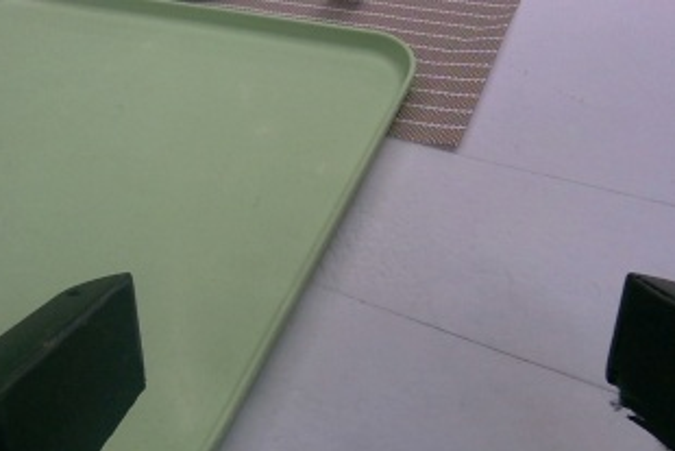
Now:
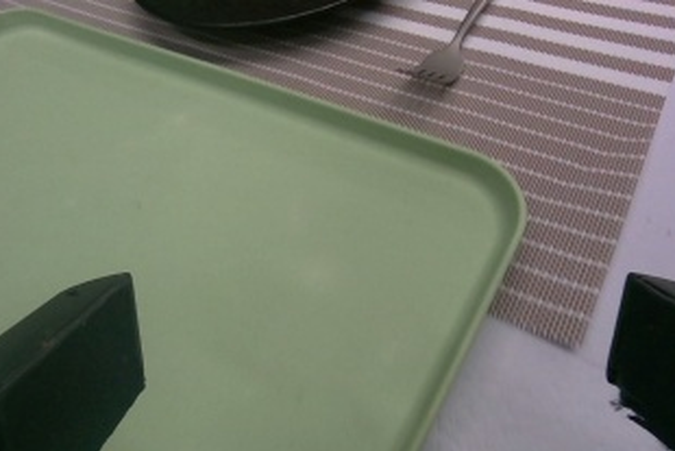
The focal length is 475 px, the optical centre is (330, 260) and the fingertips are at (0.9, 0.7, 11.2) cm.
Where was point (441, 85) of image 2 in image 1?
out of view
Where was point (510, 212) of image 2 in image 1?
[404, 67]
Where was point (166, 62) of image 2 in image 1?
[132, 5]
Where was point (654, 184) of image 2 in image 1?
[518, 43]
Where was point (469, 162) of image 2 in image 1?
[374, 40]
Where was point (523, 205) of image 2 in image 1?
[414, 62]
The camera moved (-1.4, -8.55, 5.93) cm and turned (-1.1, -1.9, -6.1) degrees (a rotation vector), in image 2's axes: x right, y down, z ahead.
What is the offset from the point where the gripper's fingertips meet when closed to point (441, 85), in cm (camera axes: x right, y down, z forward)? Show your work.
Match in image 1: out of view, so can't triangulate
Estimated depth ≈ 25.5 cm
Right of the camera = (x - centre x) × depth / focal length = (441 - 330) × 25.5 / 475 = 6.0 cm
Down from the camera = (y - centre y) × depth / focal length = (85 - 260) × 25.5 / 475 = -9.4 cm
From the fingertips = (right, down, depth) - fingertips = (6.0, -9.4, 25.5) - (0.9, 0.7, 11.2) = (5.1, -10.1, 14.3) cm
Between the fingers? no
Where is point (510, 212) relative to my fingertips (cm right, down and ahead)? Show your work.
Match in image 1: (404, 67)
Lens distortion: small
Corrected for the turn = (404, 67) rotated by (1.1, 1.9, 6.1) degrees = (442, 65)
Parallax in y = 65 - 212 = -147 px
Pixels from centre = 65 - 260 = -195 px
Depth = (focal length × move down - pixels from centre × move ahead) / parallax = (475 × (-8.55) - (-195) × 5.93) / (-147) = (-4061.25 - (-1156.35)) / (-147) = -2904.9 / (-147) = 19.8 cm
Right of the camera = (x - centre x) × depth / focal length = (510 - 330) × 19.8 / 475 = 7.5 cm
Down from the camera = (y - centre y) × depth / focal length = (212 - 260) × 19.8 / 475 = -2.0 cm
From the fingertips = (right, down, depth) - fingertips = (7.5, -2.0, 19.8) - (0.9, 0.7, 11.2) = (6.6, -2.7, 8.6) cm
Between the fingers? no
